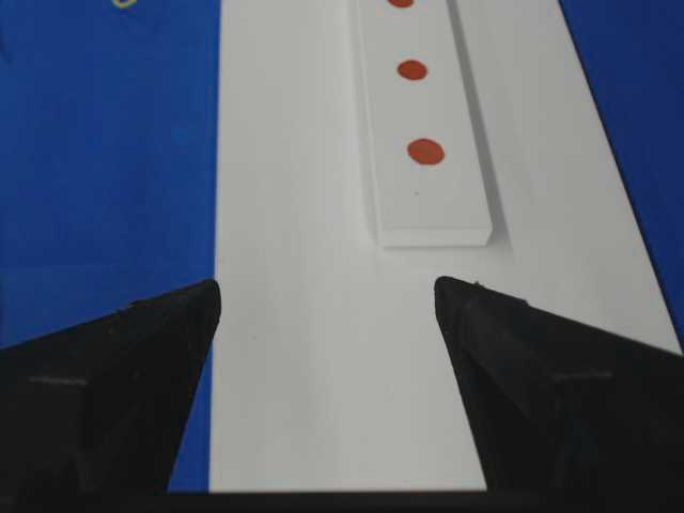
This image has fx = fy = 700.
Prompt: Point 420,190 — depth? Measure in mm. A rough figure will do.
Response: 352mm.

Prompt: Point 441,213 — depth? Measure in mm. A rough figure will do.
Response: 346mm.

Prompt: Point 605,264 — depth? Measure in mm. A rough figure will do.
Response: 359mm.

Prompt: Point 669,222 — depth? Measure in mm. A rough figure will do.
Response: 380mm.

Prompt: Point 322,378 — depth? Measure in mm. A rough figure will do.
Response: 319mm.

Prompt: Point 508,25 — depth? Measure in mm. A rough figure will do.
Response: 457mm.

